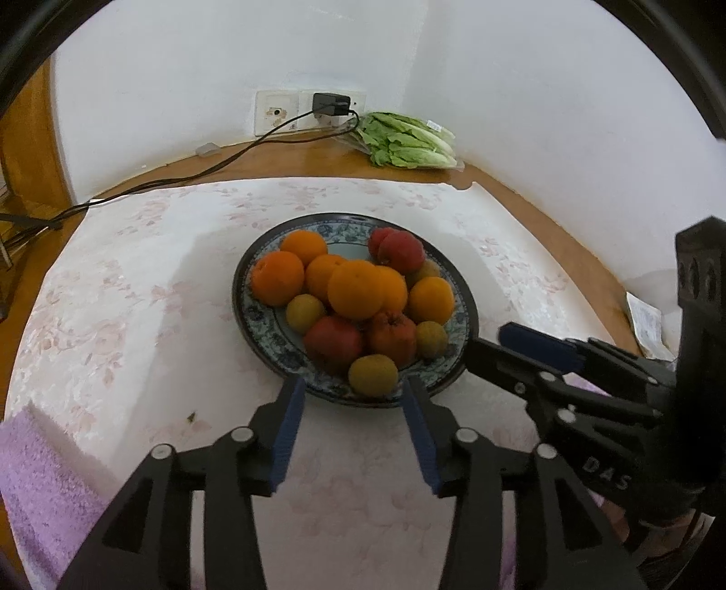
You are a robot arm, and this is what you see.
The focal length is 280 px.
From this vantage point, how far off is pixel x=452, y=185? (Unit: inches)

16.4in

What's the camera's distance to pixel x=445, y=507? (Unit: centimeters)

12.1cm

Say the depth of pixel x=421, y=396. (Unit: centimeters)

9.7cm

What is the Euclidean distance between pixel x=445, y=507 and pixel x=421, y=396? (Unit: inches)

3.4in

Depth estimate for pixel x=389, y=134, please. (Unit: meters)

0.402m

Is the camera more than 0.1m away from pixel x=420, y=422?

no

